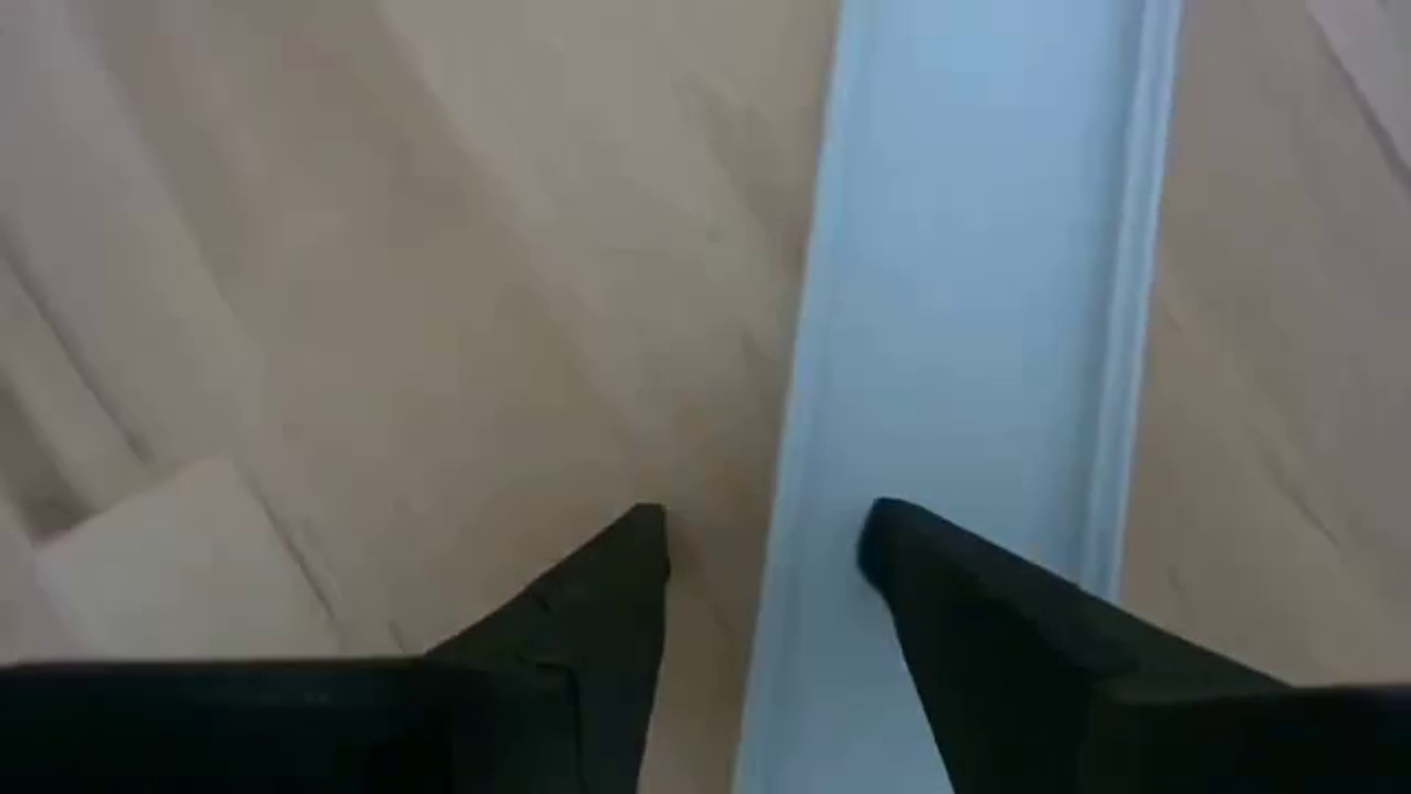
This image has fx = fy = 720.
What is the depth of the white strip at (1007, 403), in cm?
11.6
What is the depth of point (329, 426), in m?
0.113
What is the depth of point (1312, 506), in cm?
11.5
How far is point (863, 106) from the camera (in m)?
0.116
